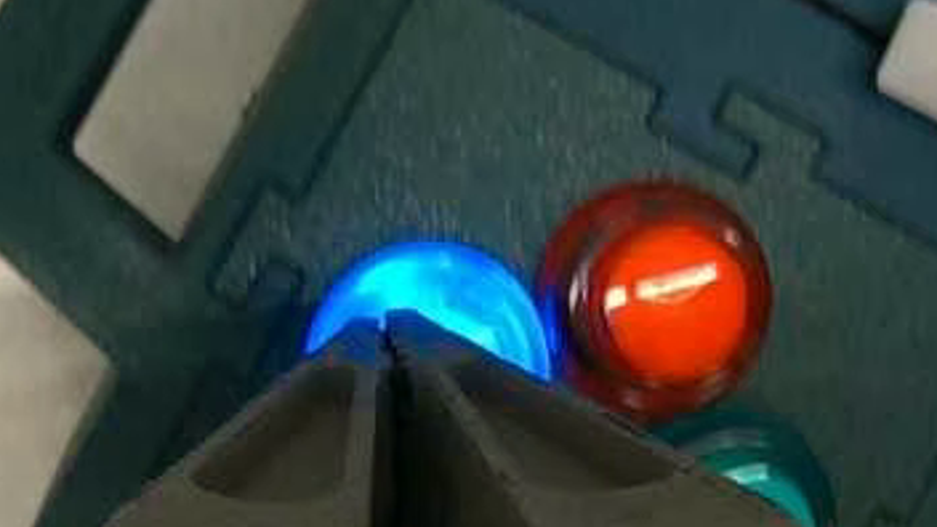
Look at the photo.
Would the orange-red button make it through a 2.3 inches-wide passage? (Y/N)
Y
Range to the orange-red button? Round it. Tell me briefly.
Approximately 6 inches.
